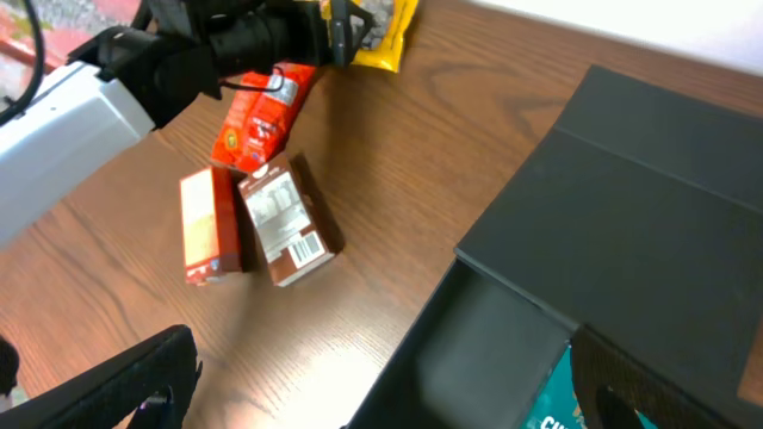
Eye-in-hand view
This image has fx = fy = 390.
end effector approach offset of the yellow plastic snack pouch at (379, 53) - 0.44m.
